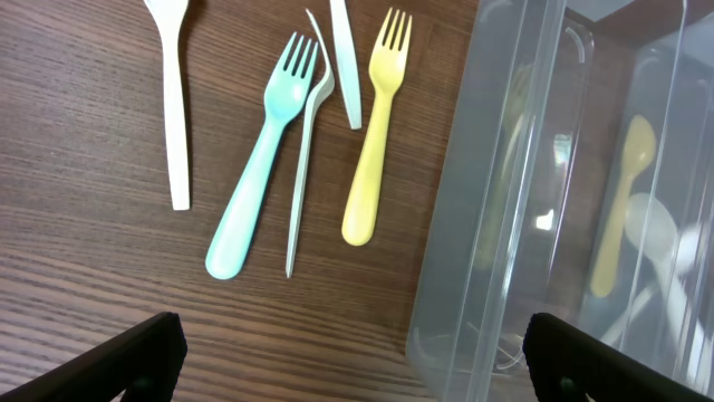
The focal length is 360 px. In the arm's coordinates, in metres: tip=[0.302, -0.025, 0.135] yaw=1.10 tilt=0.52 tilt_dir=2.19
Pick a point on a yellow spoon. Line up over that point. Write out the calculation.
Yellow spoon: at (640, 141)
Where the gripper would land: (297, 253)
Error right in the image ≈ 0.291 m
Error up in the image ≈ 0.089 m
Image right, in the arm's axes = (cos(yaw), sin(yaw)) = (cos(1.10), sin(1.10)) = (0.454, 0.891)
Image up, in the arm's axes = (-sin(yaw), cos(yaw)) = (-0.891, 0.454)
Move = error right × image right + error up × image up = 0.291 × (0.454, 0.891) + 0.089 × (-0.891, 0.454) = (0.053, 0.300) m
New position = tip + move = (0.302, -0.025) + (0.053, 0.300) = (0.355, 0.275) m
Distance to move = √(0.053² + 0.300²) = 0.305 m
Lined up already (within 0.02 m)? 0.305 ≥ 0.02, so no
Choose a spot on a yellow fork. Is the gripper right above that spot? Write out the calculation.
Yellow fork: at (387, 65)
Where the gripper would land: (297, 253)
Error right in the image ≈ 0.060 m
Error up in the image ≈ 0.128 m
Image right, in the arm's axes = (cos(yaw), sin(yaw)) = (cos(1.10), sin(1.10)) = (0.454, 0.891)
Image up, in the arm's axes = (-sin(yaw), cos(yaw)) = (-0.891, 0.454)
Move = error right × image right + error up × image up = 0.060 × (0.454, 0.891) + 0.128 × (-0.891, 0.454) = (-0.087, 0.112) m
New position = tip + move = (0.302, -0.025) + (-0.087, 0.112) = (0.215, 0.087) m
Distance to move = √((-0.087)² + 0.112²) = 0.142 m
Lined up (within 0.02 m)? 0.142 ≥ 0.02, so no
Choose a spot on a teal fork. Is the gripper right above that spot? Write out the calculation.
Teal fork: at (288, 84)
Where the gripper would land: (297, 253)
Error right in the image ≈ -0.007 m
Error up in the image ≈ 0.109 m
Image right, in the arm's axes = (cos(yaw), sin(yaw)) = (cos(1.10), sin(1.10)) = (0.454, 0.891)
Image up, in the arm's axes = (-sin(yaw), cos(yaw)) = (-0.891, 0.454)
Move = error right × image right + error up × image up = -0.007 × (0.454, 0.891) + 0.109 × (-0.891, 0.454) = (-0.100, 0.043) m
New position = tip + move = (0.302, -0.025) + (-0.100, 0.043) = (0.202, 0.018) m
Distance to move = √((-0.100)² + 0.043²) = 0.109 m
Lined up (within 0.02 m)? 0.109 ≥ 0.02, so no
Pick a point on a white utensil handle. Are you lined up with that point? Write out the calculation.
White utensil handle: at (174, 115)
Where the gripper would land: (297, 253)
Error right in the image ≈ -0.074 m
Error up in the image ≈ 0.084 m
Image right, in the arm's axes = (cos(yaw), sin(yaw)) = (cos(1.10), sin(1.10)) = (0.454, 0.891)
Image up, in the arm's axes = (-sin(yaw), cos(yaw)) = (-0.891, 0.454)
Move = error right × image right + error up × image up = -0.074 × (0.454, 0.891) + 0.084 × (-0.891, 0.454) = (-0.108, -0.028) m
New position = tip + move = (0.302, -0.025) + (-0.108, -0.028) = (0.194, -0.053) m
Distance to move = √((-0.108)² + (-0.028)²) = 0.112 m
Lined up (within 0.02 m)? 0.112 ≥ 0.02, so no
